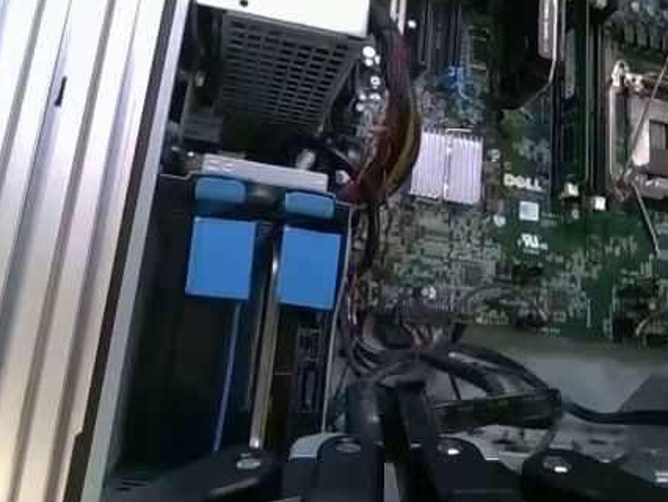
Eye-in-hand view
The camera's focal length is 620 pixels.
Let me know the depth of point (55, 262).
A) 16.8 centimeters
B) 34.6 centimeters
B
Which is further off, point (522, 40) or the disk at (304, 377)?
A) the disk at (304, 377)
B) point (522, 40)
B
Would you say point (246, 353) lies more than 10 centimeters from where the camera is?
A) Yes
B) No
A
I want to know how far point (344, 109) is from the camera.
A) 17.8 centimeters
B) 4.2 centimeters
C) 8.6 centimeters
D) 36.7 centimeters
D
